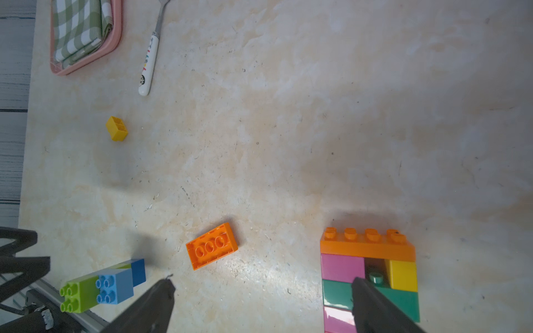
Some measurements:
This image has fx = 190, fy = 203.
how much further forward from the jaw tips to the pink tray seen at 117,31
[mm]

309 mm ahead.

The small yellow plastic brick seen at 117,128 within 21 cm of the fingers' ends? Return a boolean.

False

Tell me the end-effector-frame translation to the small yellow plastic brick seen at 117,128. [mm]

Using the gripper's own axes, the move from the fingertips to the small yellow plastic brick seen at 117,128 is 228 mm left, 21 mm up and 225 mm forward.

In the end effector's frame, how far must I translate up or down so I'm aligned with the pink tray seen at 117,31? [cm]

The up/down offset of the pink tray seen at 117,31 from the tool axis, in the tool frame, is 15.0 cm up.

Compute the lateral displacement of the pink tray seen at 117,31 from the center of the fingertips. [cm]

24.1 cm left to line up with the pink tray seen at 117,31.

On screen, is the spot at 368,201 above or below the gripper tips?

The spot at 368,201 appears above the gripper tips in the image.

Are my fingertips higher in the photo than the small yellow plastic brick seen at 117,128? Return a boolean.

False.

